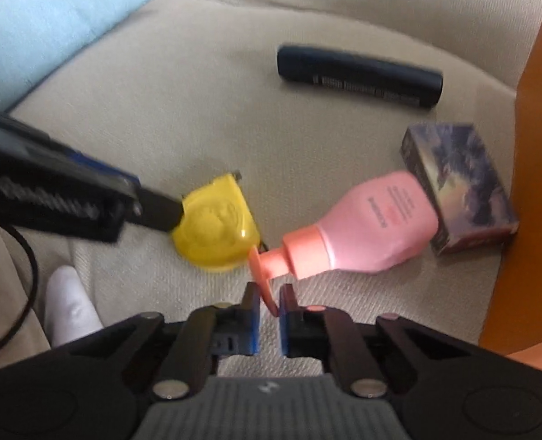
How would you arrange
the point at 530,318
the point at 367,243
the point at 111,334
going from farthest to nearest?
1. the point at 367,243
2. the point at 530,318
3. the point at 111,334

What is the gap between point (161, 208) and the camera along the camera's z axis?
150 millimetres

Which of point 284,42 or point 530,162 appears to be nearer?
point 530,162

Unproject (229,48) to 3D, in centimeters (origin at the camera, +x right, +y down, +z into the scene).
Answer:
(-4.0, -16.6, 30.0)

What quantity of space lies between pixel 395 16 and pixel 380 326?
1.331 feet

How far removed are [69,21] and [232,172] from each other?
1.125 ft

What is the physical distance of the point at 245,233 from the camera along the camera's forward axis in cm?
18.0

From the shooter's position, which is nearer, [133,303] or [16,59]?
[133,303]

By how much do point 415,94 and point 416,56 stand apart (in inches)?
3.44

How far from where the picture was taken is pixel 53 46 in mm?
327

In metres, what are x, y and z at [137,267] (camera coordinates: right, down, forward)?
(-0.083, 0.030, 0.200)

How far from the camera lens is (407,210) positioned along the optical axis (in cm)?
16.6

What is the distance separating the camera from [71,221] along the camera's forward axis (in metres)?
0.110

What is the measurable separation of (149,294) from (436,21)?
417mm

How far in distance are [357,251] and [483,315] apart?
3.48 inches

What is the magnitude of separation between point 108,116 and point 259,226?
171mm

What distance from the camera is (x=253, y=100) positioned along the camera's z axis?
254 mm

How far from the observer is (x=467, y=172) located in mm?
183

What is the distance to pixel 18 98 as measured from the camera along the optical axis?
0.320 m

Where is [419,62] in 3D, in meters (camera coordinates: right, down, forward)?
(0.144, -0.150, 0.281)

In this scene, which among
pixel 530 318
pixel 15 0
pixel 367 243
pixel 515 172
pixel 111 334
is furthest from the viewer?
pixel 15 0

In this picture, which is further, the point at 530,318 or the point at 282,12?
the point at 282,12

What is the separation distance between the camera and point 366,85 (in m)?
0.246
